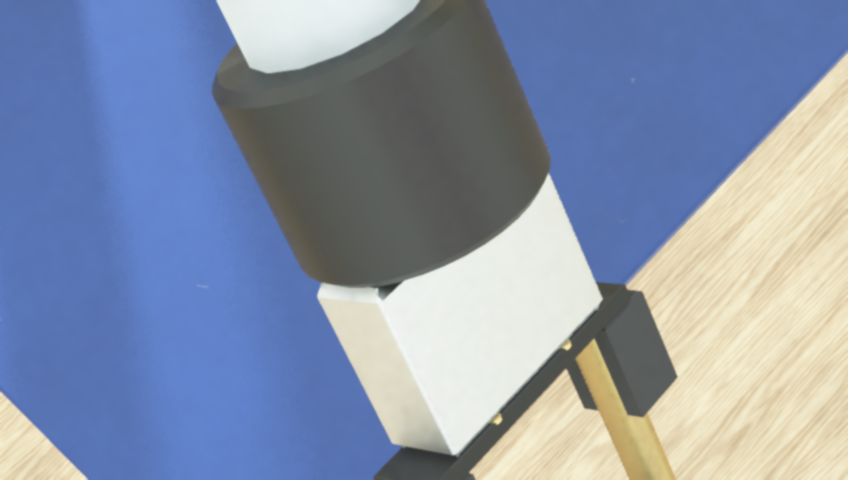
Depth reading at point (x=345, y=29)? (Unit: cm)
42.8cm.
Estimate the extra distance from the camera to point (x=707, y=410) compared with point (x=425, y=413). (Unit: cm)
94.4cm.
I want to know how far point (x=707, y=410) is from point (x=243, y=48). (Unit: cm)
102.3cm.
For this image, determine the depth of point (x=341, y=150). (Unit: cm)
42.9cm.
